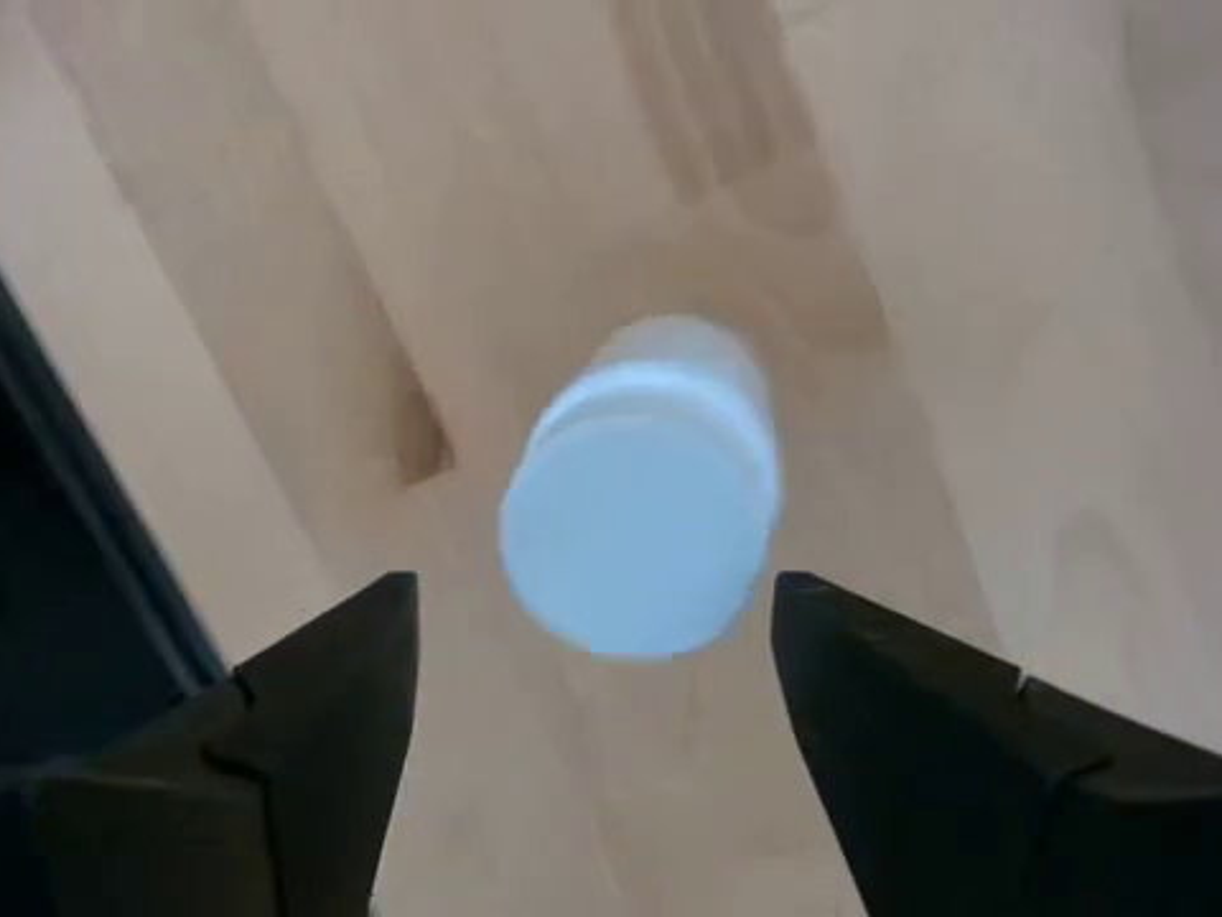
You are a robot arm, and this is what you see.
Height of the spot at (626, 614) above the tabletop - 3 inches
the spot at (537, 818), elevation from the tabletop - 0 inches
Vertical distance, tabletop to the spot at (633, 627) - 3 inches
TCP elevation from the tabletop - 3 inches
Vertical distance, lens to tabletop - 7 inches
